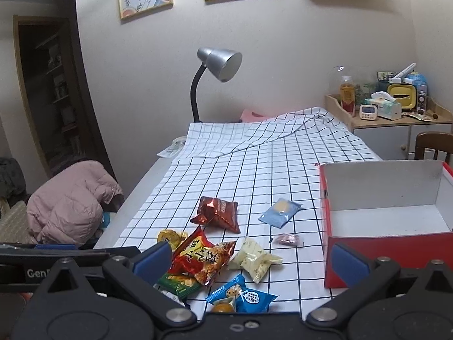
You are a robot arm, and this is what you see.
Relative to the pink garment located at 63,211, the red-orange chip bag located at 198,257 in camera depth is closer.
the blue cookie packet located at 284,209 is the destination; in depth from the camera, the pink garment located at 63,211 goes closer
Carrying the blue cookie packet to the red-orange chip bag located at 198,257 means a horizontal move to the left in the frame.
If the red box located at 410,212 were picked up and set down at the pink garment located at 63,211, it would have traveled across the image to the left.
